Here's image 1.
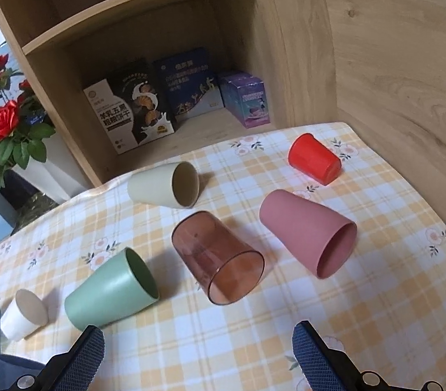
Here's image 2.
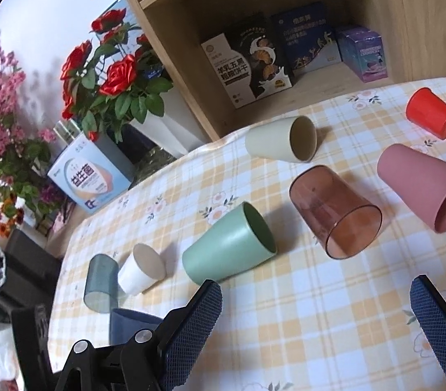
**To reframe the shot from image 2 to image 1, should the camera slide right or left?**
Right.

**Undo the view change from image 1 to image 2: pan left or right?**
Right.

